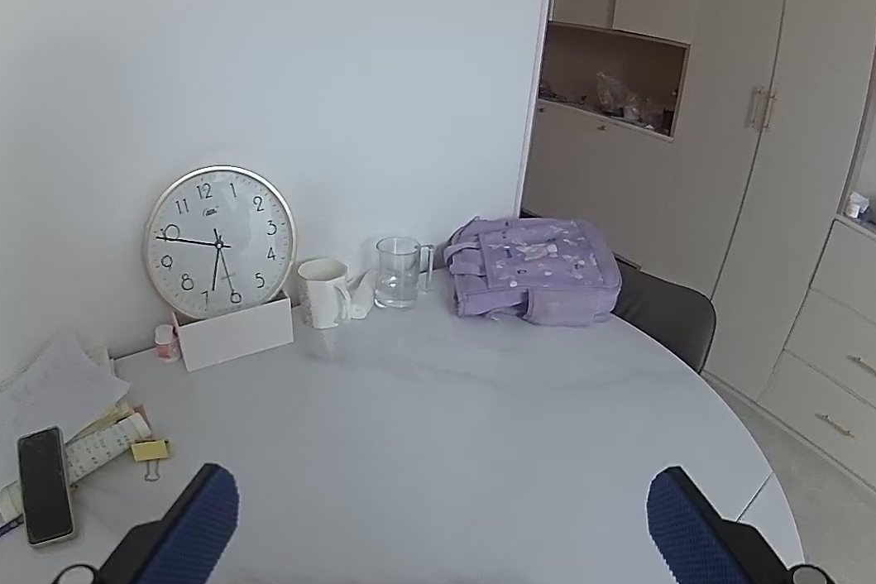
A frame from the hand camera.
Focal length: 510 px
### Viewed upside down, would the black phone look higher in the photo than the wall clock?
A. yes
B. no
A

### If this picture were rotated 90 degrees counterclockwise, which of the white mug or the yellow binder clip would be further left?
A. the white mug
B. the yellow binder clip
A

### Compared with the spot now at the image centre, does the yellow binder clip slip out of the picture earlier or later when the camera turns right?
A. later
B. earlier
B

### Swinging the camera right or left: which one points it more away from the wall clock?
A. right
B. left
A

